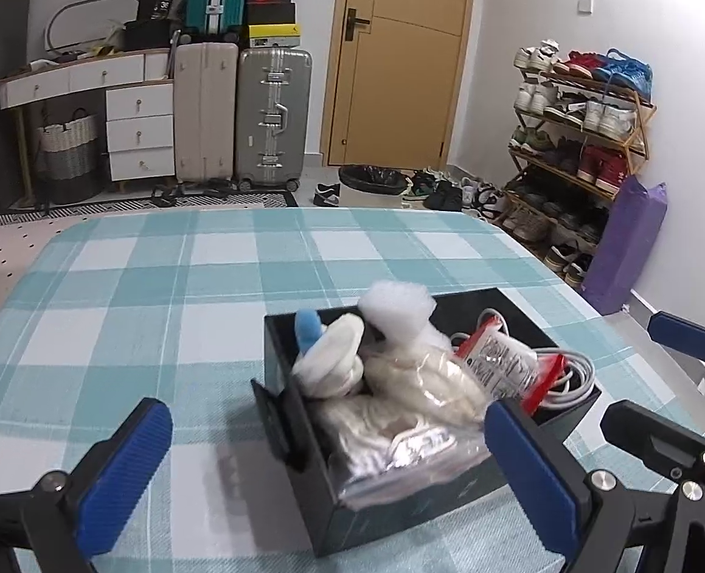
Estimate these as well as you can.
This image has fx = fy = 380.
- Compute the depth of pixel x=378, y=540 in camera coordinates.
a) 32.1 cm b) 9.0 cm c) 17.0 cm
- c)
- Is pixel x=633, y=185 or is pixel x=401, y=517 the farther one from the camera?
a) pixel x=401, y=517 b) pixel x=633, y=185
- b)
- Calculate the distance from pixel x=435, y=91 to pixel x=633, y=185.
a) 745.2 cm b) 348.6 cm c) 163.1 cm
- c)
